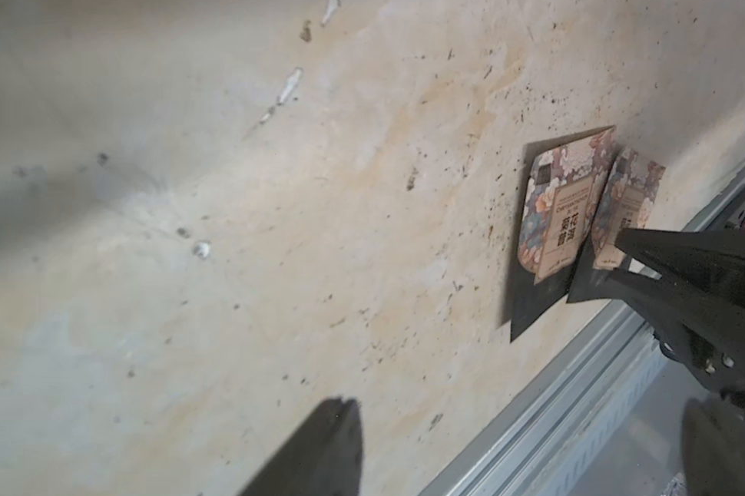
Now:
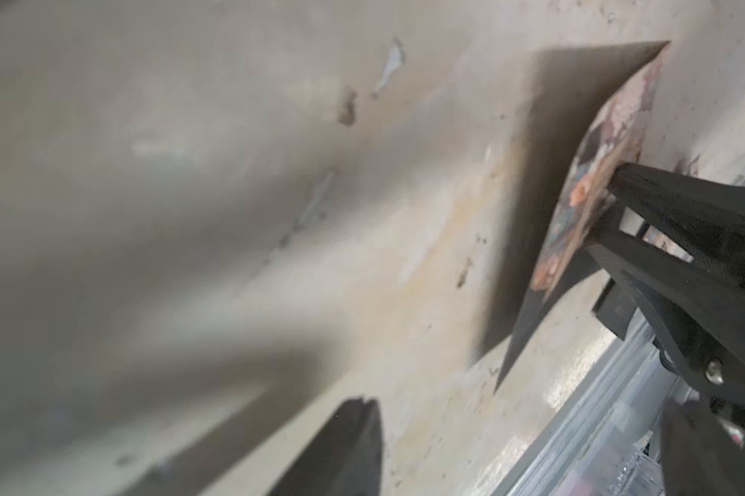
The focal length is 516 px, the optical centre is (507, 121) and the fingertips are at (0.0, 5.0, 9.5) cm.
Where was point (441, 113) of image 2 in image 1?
[372, 45]
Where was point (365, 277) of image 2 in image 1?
[329, 155]
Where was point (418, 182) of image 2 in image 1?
[361, 93]
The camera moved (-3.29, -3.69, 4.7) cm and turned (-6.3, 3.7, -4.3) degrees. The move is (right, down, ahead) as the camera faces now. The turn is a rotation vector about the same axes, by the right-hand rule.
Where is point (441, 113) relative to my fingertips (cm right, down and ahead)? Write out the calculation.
In image 1: (372, 45)
Lens distortion: small
Without the rotation = (372, 45) rotated by (6.3, -3.7, 4.3) degrees = (341, -28)
Disparity in y = -28 - 113 = -141 px
Pixels from centre = -28 - 121 = -149 px
Depth = (focal length * move down - pixels from centre * move ahead) / disparity = (516 * (-3.69) - (-149) * 4.7) / (-141) = (-1904.04 - (-700.3)) / (-141) = -1203.74 / (-141) = 8.5 cm
Right of the camera = (x - centre x) * depth / focal length = (441 - 507) * 8.5 / 516 = -1.1 cm
Down from the camera = (y - centre y) * depth / focal length = (113 - 121) * 8.5 / 516 = -0.1 cm
Offset = (right, down, depth) - fingertips = (-1.1, -0.1, 8.5) - (0.0, 5.0, 9.5) = (-1.1, -5.1, -1.0) cm
Is that point where the fingertips would close? no
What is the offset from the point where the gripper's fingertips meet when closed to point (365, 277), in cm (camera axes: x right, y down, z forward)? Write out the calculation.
In image 1: (329, 155)
Lens distortion: small
Without the rotation = (329, 155) rotated by (6.3, -3.7, 4.3) degrees = (291, 83)
Disparity in y = 83 - 277 = -194 px
Pixels from centre = 83 - 121 = -38 px
Depth = (focal length * move down - pixels from centre * move ahead) / disparity = (516 * (-3.69) - (-38) * 4.7) / (-194) = (-1904.04 - (-178.6)) / (-194) = -1725.44 / (-194) = 8.9 cm
Right of the camera ~ -2.5 cm
Down from the camera ~ 2.5 cm
Offset = (right, down, depth) - fingertips = (-2.5, 2.5, 8.9) - (0.0, 5.0, 9.5) = (-2.5, -2.5, -0.6) cm
Is that point where the fingertips would close? no
